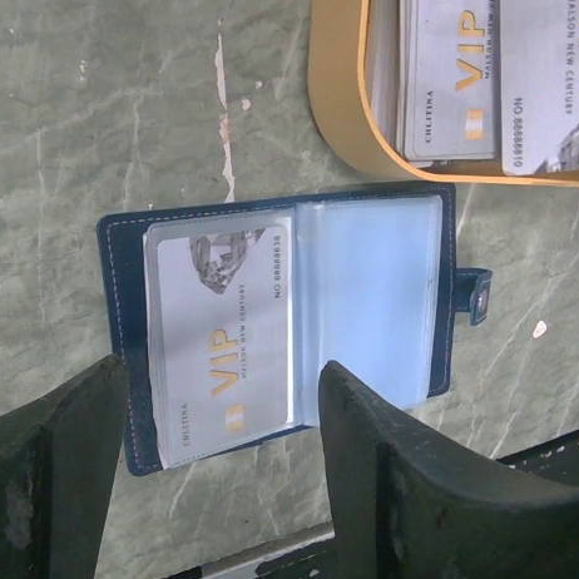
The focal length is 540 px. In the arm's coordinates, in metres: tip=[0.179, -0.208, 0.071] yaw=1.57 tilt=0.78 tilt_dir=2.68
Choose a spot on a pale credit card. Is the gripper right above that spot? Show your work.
Pale credit card: at (221, 345)
Where the gripper would land: (170, 325)
Error right in the image ≈ 0.021 m
Error up in the image ≈ -0.010 m
Image right, in the arm's axes = (cos(yaw), sin(yaw)) = (cos(1.57), sin(1.57)) = (0.001, 1.000)
Image up, in the arm's axes = (-sin(yaw), cos(yaw)) = (-1.000, 0.001)
Move = error right · image right + error up · image up = 0.021 · (0.001, 1.000) + (-0.010) · (-1.000, 0.001) = (0.010, 0.021) m
Target = tip + move = (0.179, -0.208) + (0.010, 0.021) = (0.189, -0.187) m
Distance to move = √(0.010² + 0.021²) = 0.023 m
Lined up (within 0.02 m)? 0.023 ≥ 0.02, so no
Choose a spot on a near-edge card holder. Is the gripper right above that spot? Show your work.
Near-edge card holder: at (380, 287)
Where the gripper would land: (170, 325)
Error right in the image ≈ 0.092 m
Error up in the image ≈ 0.009 m
Image right, in the arm's axes = (cos(yaw), sin(yaw)) = (cos(1.57), sin(1.57)) = (0.001, 1.000)
Image up, in the arm's axes = (-sin(yaw), cos(yaw)) = (-1.000, 0.001)
Move = error right · image right + error up · image up = 0.092 · (0.001, 1.000) + 0.009 · (-1.000, 0.001) = (-0.009, 0.092) m
Target = tip + move = (0.179, -0.208) + (-0.009, 0.092) = (0.170, -0.116) m
Distance to move = √((-0.009)² + 0.092²) = 0.092 m
Lined up (within 0.02 m)? 0.092 ≥ 0.02, so no
